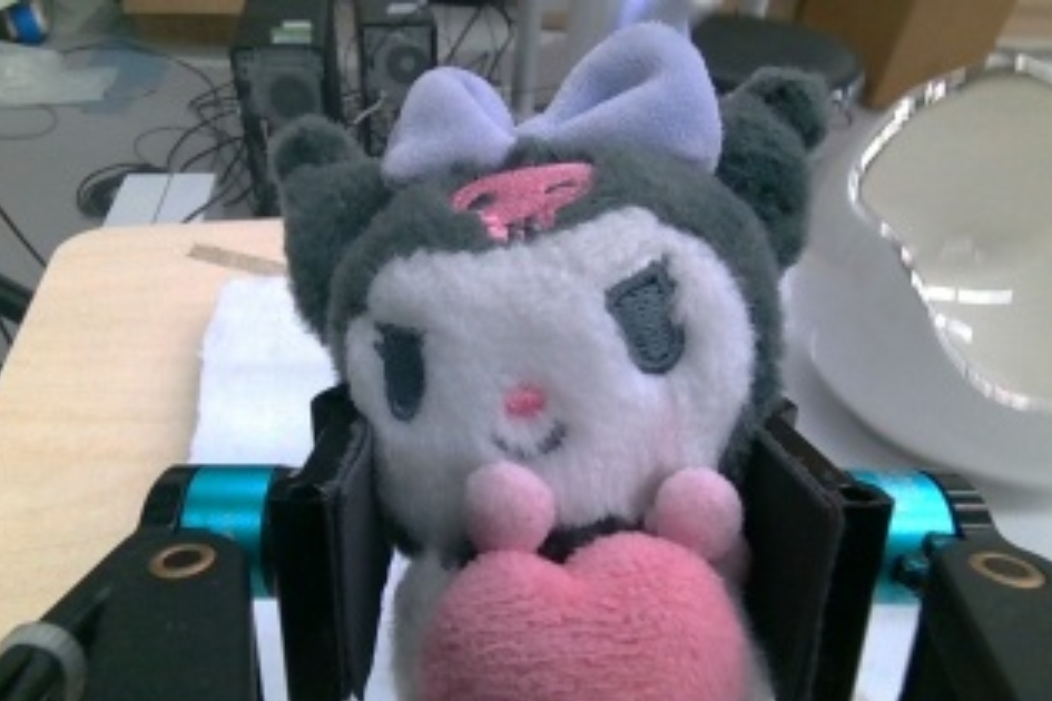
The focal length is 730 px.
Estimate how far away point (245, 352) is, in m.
0.288
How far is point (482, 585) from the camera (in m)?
0.066
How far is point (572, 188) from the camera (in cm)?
8.2
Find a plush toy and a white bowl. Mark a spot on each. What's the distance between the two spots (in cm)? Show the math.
Plush toy: pixel (536, 262), depth ≈ 7.7 cm
White bowl: pixel (986, 275), depth ≈ 26.5 cm
Gap in the image plane ≈ 18.6 cm
Depth gap = 26.5 - 7.7 = 18.8 cm
Total distance = √(gap in the image plane² + depth gap²) = √(18.6² + 18.8²) = 26.4 cm
